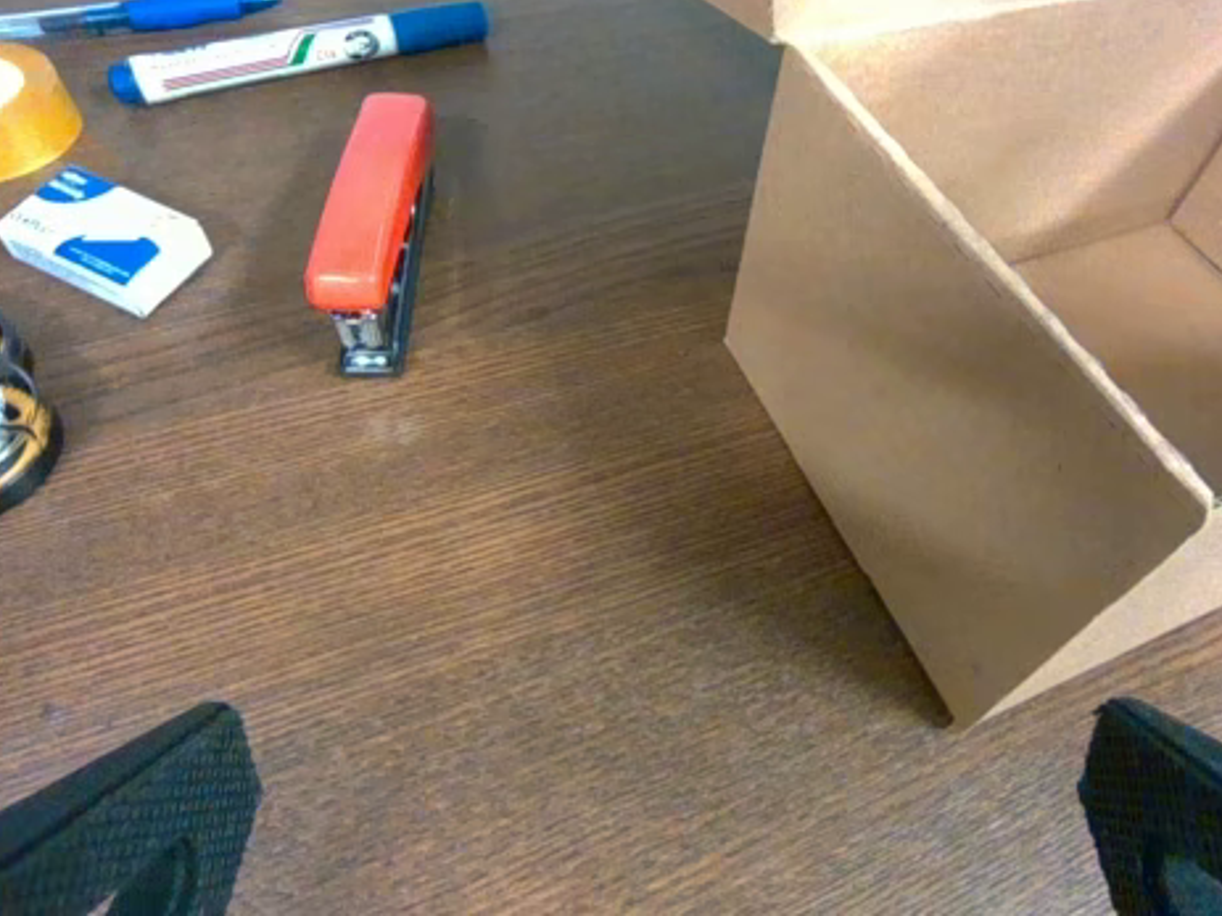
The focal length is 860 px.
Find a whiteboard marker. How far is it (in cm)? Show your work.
Location: (164, 75)
Edges: (112, 85), (487, 20)
Size in pixels = √((487 - 112)² + (85 - 20)²) = 381 px
True size ≈ 13.7 cm
Distance = focal length · true size / size in pixels = 860 · 13.7 / 381 = 30.9 cm
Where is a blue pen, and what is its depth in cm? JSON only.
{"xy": [170, 9], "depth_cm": 32.9}
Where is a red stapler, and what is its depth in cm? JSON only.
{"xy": [365, 257], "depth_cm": 22.1}
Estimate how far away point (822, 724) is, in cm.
20.4
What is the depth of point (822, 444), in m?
0.228
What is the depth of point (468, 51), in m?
0.346
